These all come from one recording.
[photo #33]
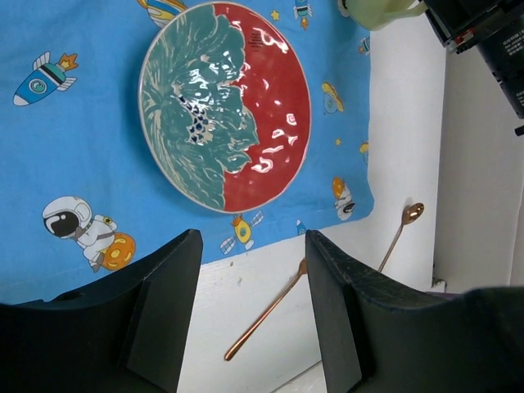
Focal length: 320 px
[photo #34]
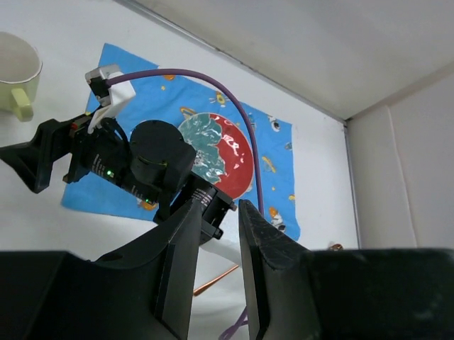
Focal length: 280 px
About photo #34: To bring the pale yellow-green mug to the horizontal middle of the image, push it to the right.
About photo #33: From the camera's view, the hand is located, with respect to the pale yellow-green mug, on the left.
